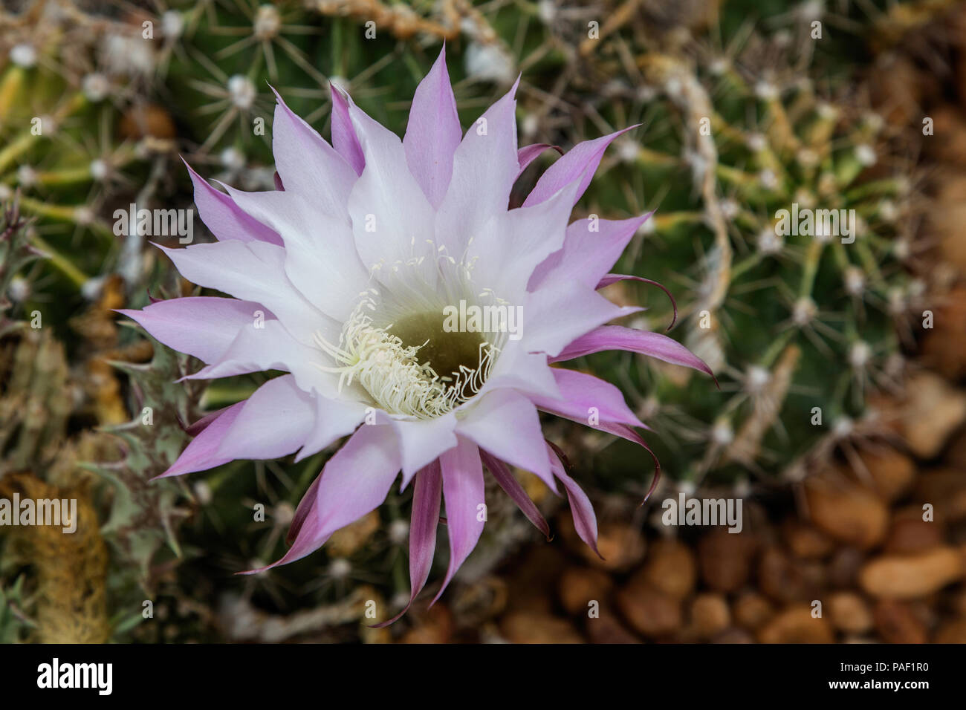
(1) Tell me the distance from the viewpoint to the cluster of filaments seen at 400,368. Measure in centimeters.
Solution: 21.6 cm
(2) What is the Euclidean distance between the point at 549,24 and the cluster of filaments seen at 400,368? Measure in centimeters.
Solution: 11.2 cm
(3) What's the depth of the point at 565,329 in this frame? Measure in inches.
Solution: 7.6 in
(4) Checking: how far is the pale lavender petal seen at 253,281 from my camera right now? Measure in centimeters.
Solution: 20.8 cm
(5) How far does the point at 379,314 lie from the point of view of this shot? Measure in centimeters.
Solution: 22.8 cm
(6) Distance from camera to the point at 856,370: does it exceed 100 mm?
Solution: yes
